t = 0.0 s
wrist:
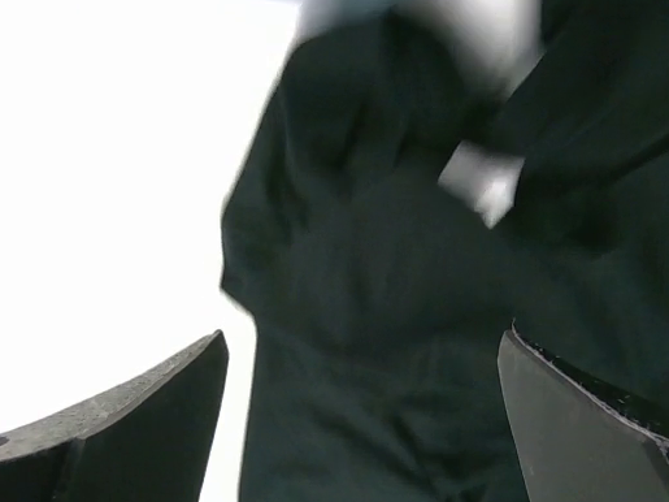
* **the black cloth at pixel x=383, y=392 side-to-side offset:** Right by 12 mm
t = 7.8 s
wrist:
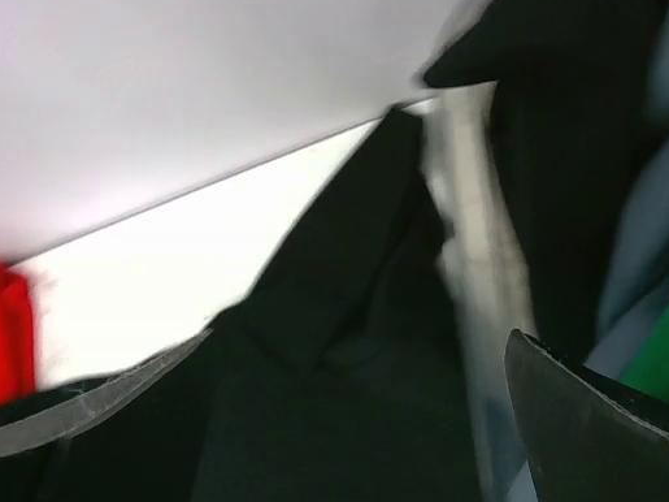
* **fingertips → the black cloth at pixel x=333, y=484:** 204 mm
